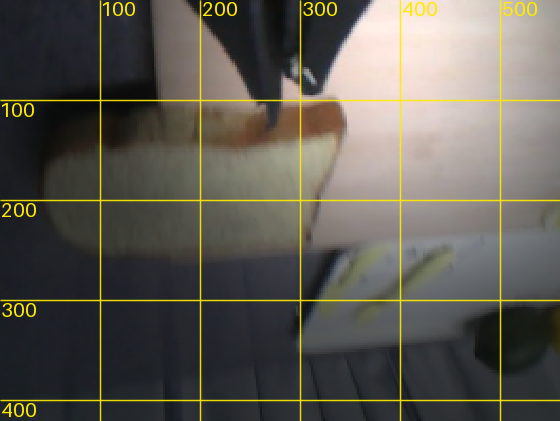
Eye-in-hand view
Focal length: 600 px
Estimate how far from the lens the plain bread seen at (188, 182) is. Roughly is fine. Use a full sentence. The distance between the lens and the plain bread seen at (188, 182) is 12 inches.
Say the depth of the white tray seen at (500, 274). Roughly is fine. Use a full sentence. From where the picture was taken, the white tray seen at (500, 274) is about 22 inches away.
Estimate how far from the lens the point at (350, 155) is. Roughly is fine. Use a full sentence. The distance from the camera to the point at (350, 155) comes out to 13 inches.
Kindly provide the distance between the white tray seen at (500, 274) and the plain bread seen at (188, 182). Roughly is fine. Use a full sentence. The distance separating the white tray seen at (500, 274) and the plain bread seen at (188, 182) is roughly 15 inches.
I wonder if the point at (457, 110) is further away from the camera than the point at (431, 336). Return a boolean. False
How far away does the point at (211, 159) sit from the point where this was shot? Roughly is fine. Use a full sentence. From the look of it, the point at (211, 159) is 11 inches from the camera.
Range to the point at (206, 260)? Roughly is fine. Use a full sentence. The distance between the lens and the point at (206, 260) is 18 inches.
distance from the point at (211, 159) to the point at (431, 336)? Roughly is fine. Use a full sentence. Between the point at (211, 159) and the point at (431, 336), the distance is 19 inches.
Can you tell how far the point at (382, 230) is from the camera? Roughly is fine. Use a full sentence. The z-distance from the camera to the point at (382, 230) is 16 inches.
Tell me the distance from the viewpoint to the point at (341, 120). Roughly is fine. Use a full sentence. The distance from the camera to the point at (341, 120) is 11 inches.
